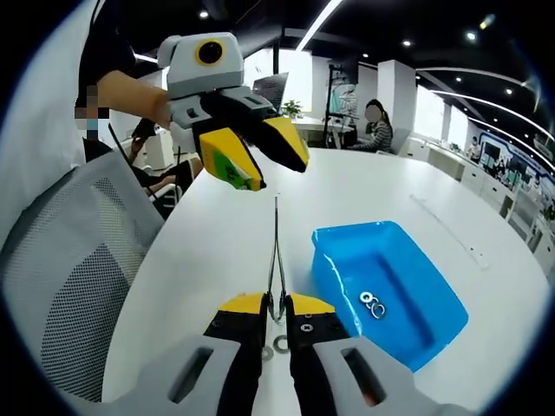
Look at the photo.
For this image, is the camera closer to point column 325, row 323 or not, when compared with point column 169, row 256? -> Yes
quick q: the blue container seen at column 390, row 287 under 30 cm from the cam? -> Yes
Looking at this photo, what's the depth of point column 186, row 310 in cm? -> ~15.3 cm
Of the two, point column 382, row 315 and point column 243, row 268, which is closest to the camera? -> Point column 382, row 315
